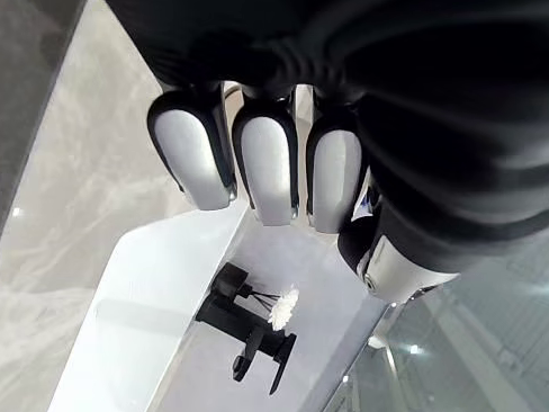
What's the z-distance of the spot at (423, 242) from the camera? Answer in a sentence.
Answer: Judging by eye, the spot at (423, 242) is 0.07m from the camera.
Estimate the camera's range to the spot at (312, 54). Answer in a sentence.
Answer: In this image, the depth of the spot at (312, 54) is roughly 0.07m.
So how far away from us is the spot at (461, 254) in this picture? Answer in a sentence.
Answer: The range from the camera to the spot at (461, 254) is 0.06m.
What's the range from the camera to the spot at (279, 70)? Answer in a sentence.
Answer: From the viewpoint of this photo, the spot at (279, 70) is 0.07m away.
